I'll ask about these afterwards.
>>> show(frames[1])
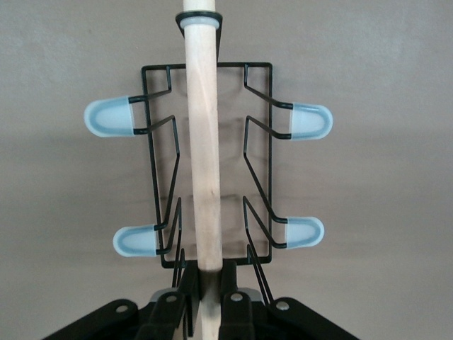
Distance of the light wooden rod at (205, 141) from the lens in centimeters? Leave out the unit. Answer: 12.5
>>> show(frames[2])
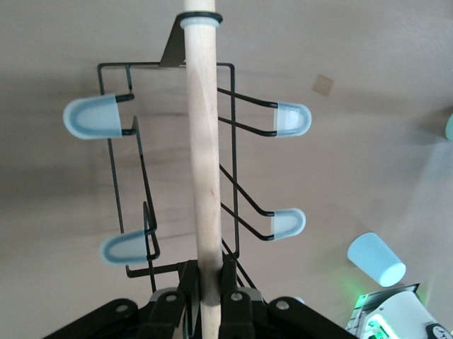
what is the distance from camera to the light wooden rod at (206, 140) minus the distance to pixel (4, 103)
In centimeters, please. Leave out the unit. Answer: -15.5
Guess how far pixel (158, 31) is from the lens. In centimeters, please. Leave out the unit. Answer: 29.1
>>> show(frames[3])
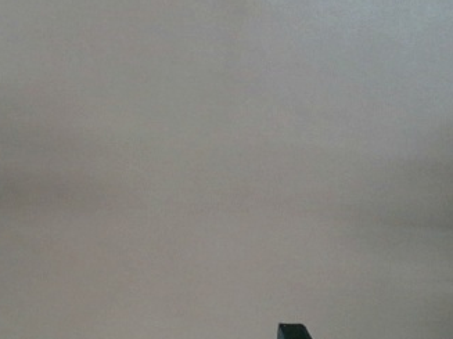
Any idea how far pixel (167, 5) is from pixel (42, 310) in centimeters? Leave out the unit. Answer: 36.2
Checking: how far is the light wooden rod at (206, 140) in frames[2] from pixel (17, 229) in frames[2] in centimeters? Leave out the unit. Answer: 34.0
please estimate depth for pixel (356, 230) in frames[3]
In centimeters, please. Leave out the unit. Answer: 61.4
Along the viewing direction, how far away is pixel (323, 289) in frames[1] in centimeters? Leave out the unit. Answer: 36.1
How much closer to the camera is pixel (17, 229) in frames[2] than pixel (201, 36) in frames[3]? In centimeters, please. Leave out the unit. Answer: 20.0
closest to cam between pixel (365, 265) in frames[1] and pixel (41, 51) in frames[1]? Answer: pixel (41, 51) in frames[1]
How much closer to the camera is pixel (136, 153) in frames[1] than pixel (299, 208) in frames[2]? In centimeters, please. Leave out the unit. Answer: 16.3
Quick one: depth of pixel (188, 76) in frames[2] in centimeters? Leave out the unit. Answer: 11.7
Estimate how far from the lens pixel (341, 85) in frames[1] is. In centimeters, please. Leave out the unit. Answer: 29.0
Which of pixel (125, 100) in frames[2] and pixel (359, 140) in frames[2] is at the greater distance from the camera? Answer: pixel (359, 140) in frames[2]
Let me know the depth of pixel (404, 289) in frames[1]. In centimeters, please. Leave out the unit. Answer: 36.7
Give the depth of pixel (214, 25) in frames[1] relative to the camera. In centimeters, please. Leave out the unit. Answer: 11.6
